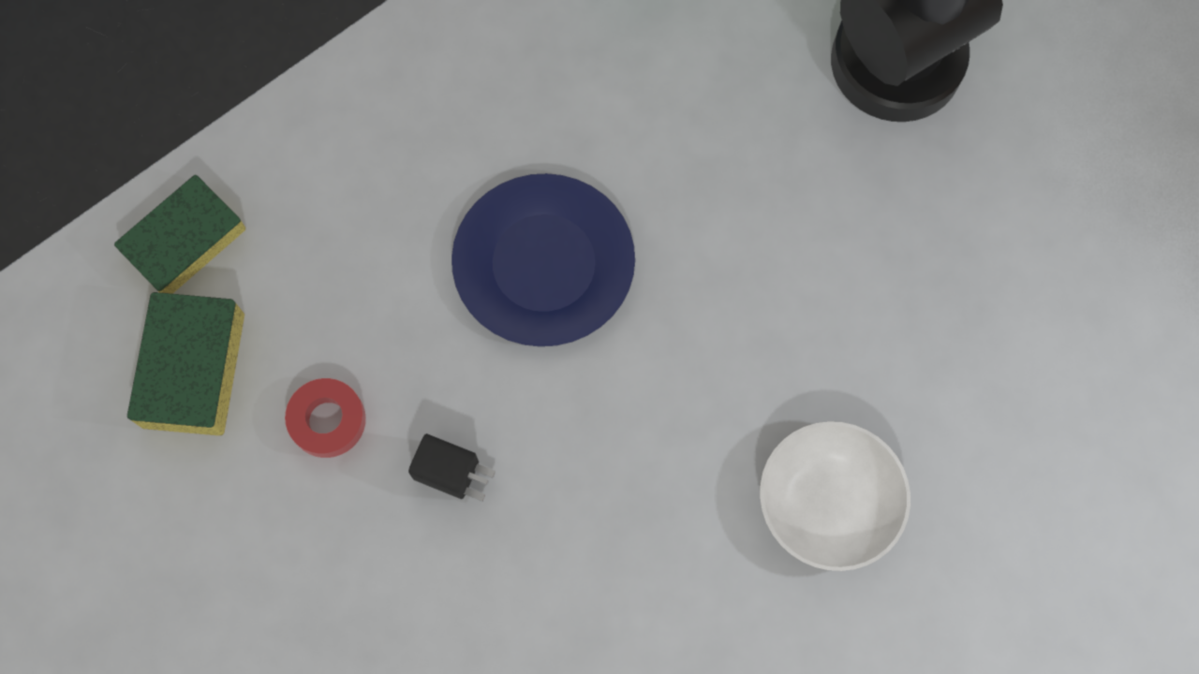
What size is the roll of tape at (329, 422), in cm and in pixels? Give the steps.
True span ≈ 7.1 cm
Edges: (297, 389), (353, 446)
Span in pixels = √((353 − 297)² + (446 − 389)²) = 80 px
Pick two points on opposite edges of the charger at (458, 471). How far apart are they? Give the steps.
True span ≈ 6.5 cm
Edges: (415, 454), (487, 483)
Span in pixels = √((487 − 415)² + (483 − 454)²) = 78 px
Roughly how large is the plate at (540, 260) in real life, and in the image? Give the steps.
True span ≈ 16.4 cm
Edges: (451, 260), (634, 260)
Span in pixels = 634 − 451 = 183 px
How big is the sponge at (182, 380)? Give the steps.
True span ≈ 11.9 cm
Edges: (174, 431), (197, 296)
Span in pixels = √((197 − 174)² + (431 − 296)²) = 137 px
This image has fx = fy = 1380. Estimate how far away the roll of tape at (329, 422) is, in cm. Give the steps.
Distance from the camera = focal length × true span ÷ span in pixels = 1380 × 7.1 ÷ 80 = 122.5 cm
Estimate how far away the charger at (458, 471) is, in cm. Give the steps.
Distance from the camera = focal length × true span ÷ span in pixels = 1380 × 6.5 ÷ 78 = 115.0 cm
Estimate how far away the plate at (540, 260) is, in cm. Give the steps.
Distance from the camera = focal length × true span ÷ span in pixels = 1380 × 16.4 ÷ 183 = 123.7 cm
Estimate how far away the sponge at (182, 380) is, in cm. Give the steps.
Distance from the camera = focal length × true span ÷ span in pixels = 1380 × 11.9 ÷ 137 = 119.9 cm
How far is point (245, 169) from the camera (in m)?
1.271
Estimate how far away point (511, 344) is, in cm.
122.4
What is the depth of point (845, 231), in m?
1.256
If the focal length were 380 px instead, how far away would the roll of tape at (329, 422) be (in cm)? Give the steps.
Distance from the camera = focal length × true span ÷ span in pixels = 380 × 7.1 ÷ 80 = 33.7 cm
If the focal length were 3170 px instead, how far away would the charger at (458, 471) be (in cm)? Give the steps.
Distance from the camera = focal length × true span ÷ span in pixels = 3170 × 6.5 ÷ 78 = 264.2 cm
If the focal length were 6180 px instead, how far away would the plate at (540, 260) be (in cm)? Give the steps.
Distance from the camera = focal length × true span ÷ span in pixels = 6180 × 16.4 ÷ 183 = 553.8 cm
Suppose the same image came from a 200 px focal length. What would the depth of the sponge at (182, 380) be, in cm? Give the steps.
Distance from the camera = focal length × true span ÷ span in pixels = 200 × 11.9 ÷ 137 = 17.4 cm
